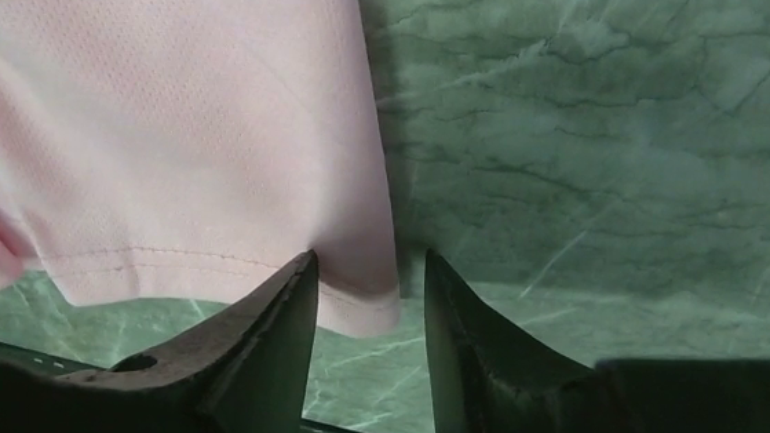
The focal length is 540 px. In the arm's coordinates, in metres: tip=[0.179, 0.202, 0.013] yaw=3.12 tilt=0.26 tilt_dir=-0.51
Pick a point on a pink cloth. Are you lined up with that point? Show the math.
Pink cloth: at (159, 116)
Going straight down, the gripper lands at: (368, 267)
Error right in the picture ≈ -0.048 m
Error up in the picture ≈ 0.045 m
Picture right, in the arm's axes = (cos(yaw), sin(yaw)) = (cos(3.12), sin(3.12)) = (-1.000, 0.022)
Picture up, in the arm's axes = (-sin(yaw), cos(yaw)) = (-0.022, -1.000)
Move = error right × picture right + error up × picture up = -0.048 × (-1.000, 0.022) + 0.045 × (-0.022, -1.000) = (0.047, -0.046) m
Target = tip + move = (0.179, 0.202) + (0.047, -0.046) = (0.226, 0.156) m
Distance to move = √(0.047² + (-0.046)²) = 0.066 m
Lined up (within 0.02 m)? 0.066 ≥ 0.02, so no
